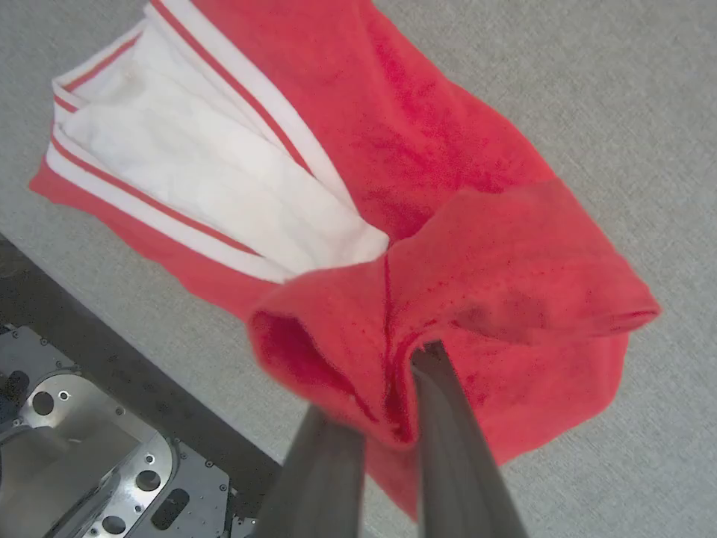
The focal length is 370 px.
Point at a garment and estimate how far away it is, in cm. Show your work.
Pixel: (274, 148)
Opposite edges: (129, 32), (580, 422)
Size in the image = sqrt((580 - 129)**2 + (422 - 32)**2) = 596 px
True size ~ 26.6 cm
Distance from the camera = focal length * true size / size in the image = 370 * 26.6 / 596 = 16.5 cm
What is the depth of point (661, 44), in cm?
17.1
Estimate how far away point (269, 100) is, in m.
0.157
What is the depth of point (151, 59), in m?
0.151
